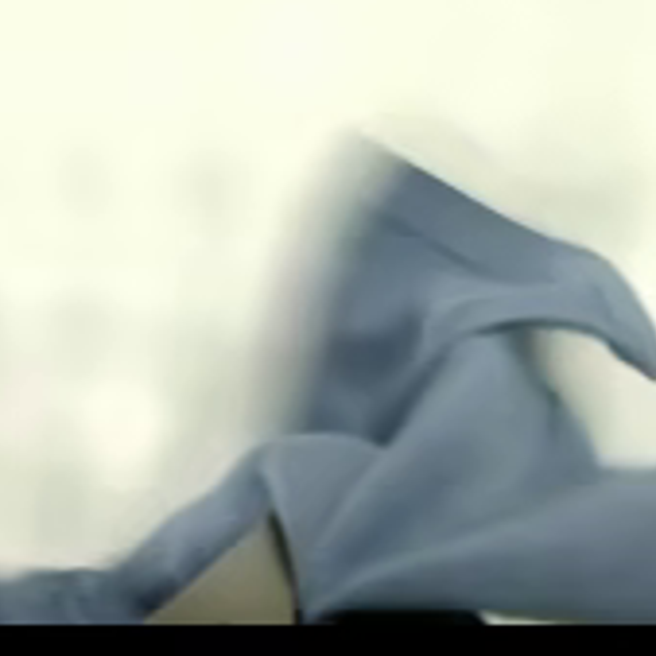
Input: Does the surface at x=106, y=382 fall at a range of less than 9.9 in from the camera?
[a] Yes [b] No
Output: [b]
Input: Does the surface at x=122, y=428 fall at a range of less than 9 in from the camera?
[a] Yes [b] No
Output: [b]
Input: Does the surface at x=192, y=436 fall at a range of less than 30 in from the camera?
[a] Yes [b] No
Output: [a]
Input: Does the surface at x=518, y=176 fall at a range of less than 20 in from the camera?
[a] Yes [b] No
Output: [a]
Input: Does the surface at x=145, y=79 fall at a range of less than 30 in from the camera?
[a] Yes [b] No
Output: [a]
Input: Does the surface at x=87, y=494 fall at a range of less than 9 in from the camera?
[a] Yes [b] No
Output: [b]
